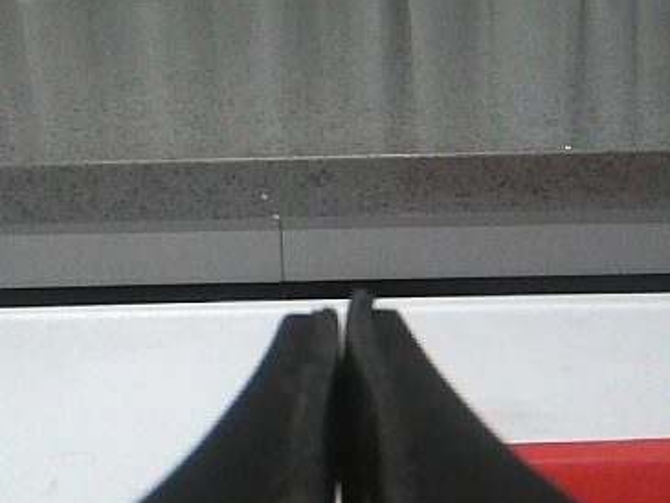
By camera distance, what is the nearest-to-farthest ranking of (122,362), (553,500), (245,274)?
(553,500) < (122,362) < (245,274)

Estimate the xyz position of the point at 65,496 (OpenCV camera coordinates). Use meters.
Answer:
(-0.123, 0.110, 0.426)

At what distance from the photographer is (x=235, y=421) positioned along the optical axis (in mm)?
93

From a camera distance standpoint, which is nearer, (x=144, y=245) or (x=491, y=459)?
(x=491, y=459)

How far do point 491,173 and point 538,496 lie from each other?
0.477 meters

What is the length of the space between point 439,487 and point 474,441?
1.0cm

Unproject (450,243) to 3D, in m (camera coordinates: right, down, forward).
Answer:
(0.074, -0.005, 0.576)

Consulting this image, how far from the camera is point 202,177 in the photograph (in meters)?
0.550

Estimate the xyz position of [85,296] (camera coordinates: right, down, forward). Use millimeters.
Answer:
(-165, 29, 602)

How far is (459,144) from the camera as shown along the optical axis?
557mm

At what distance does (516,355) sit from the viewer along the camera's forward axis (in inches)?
20.38

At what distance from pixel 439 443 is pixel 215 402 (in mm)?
412

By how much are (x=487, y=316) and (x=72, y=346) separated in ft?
0.818

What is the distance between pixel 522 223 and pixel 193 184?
206 millimetres

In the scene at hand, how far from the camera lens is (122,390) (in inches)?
19.70

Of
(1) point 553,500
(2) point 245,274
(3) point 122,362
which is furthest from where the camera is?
(2) point 245,274

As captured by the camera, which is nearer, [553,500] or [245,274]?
[553,500]

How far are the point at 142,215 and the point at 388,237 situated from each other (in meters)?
0.155

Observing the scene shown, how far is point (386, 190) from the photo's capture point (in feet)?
1.803

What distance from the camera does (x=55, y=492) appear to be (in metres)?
0.428

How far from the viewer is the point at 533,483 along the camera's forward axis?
7.8cm

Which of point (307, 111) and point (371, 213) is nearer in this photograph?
point (371, 213)

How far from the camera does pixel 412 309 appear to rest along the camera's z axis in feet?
1.866
